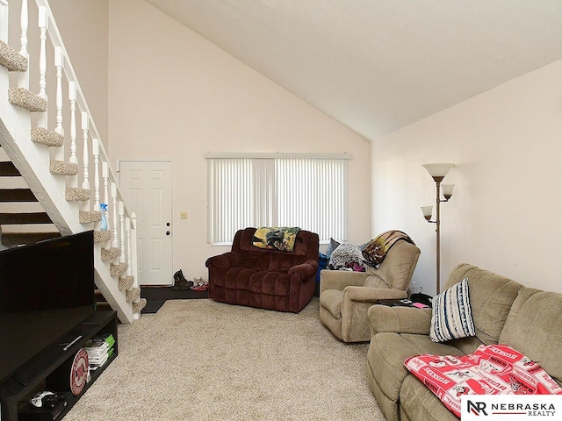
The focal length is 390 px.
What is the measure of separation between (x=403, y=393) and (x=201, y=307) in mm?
3245

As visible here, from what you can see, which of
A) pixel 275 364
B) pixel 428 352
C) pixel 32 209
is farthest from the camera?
pixel 32 209

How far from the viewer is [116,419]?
7.66 ft

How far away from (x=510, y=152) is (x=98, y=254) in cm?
328

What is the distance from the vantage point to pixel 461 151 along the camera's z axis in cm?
335

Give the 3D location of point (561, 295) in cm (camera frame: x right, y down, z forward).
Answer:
(140, 42, 195)

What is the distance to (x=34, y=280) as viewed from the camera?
7.52 feet

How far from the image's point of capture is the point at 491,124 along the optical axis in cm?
291

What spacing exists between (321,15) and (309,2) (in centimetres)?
14

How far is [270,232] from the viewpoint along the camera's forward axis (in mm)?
5324

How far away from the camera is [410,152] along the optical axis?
4492 millimetres

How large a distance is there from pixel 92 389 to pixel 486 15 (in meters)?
3.43

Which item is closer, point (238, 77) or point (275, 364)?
point (275, 364)

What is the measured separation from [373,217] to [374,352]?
3766mm

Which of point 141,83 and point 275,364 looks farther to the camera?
point 141,83

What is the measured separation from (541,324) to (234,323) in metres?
2.97

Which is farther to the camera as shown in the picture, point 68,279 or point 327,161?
point 327,161

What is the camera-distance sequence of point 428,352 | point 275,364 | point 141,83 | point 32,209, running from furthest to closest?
point 141,83 → point 32,209 → point 275,364 → point 428,352

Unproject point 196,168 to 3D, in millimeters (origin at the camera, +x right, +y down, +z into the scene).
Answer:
(-1318, -649, 6086)

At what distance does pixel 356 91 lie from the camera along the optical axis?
14.1 ft

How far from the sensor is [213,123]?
6102 mm

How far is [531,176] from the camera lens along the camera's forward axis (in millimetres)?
2484

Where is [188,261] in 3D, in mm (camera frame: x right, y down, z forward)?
(-1447, 803, 6113)
